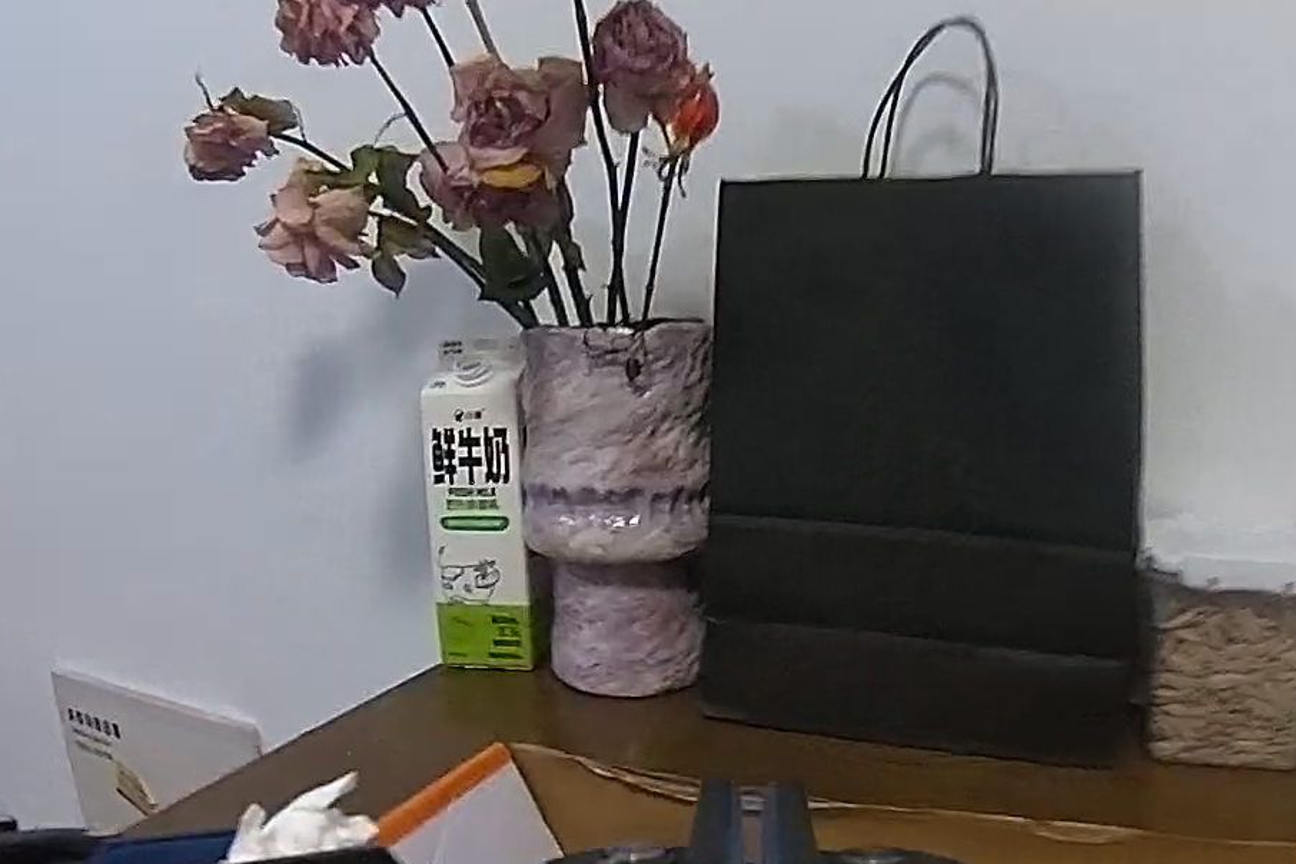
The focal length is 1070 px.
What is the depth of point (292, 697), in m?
1.01
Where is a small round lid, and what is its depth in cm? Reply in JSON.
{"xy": [1289, 561], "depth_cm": 53.1}
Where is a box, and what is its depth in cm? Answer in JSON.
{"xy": [471, 406], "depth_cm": 72.2}
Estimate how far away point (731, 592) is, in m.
0.66
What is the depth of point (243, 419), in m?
0.95
